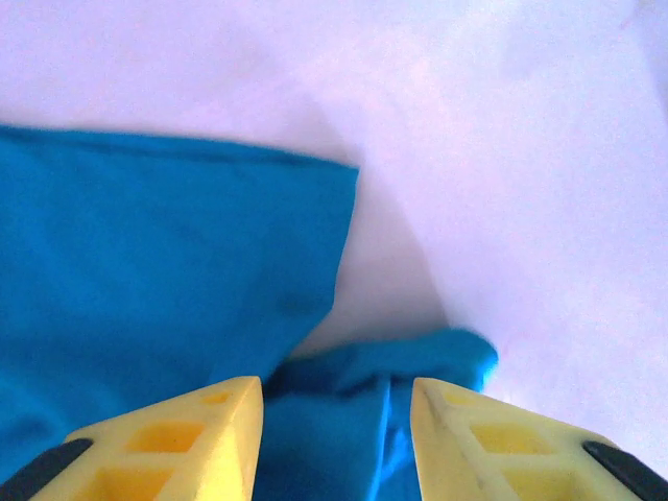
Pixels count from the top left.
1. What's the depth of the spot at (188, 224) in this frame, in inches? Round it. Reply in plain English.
In this image, the depth of the spot at (188, 224) is roughly 6 inches.
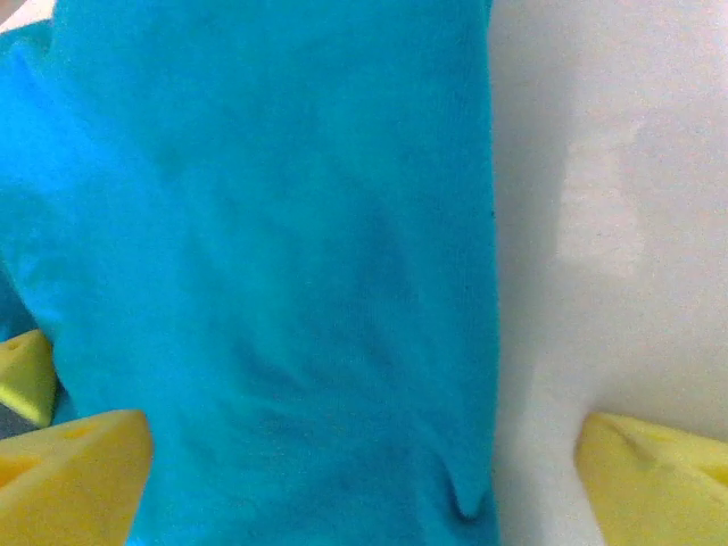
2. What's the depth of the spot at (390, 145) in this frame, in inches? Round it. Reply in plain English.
In this image, the depth of the spot at (390, 145) is roughly 4 inches.
